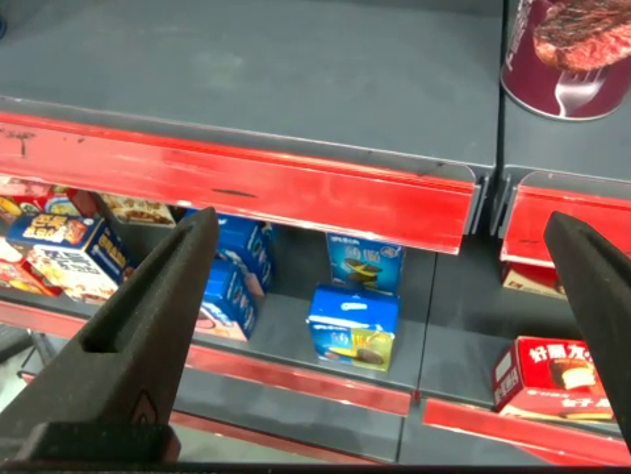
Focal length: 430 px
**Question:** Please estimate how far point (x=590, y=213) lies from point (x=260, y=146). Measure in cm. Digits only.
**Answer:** 16.4

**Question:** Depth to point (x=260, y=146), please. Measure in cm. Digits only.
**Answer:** 22.9

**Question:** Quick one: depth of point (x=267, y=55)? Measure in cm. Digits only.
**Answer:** 26.5

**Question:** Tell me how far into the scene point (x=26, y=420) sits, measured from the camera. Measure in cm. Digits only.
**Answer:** 6.8

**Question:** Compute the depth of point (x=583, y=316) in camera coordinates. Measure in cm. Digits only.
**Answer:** 9.7

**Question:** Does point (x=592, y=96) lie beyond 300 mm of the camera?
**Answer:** no

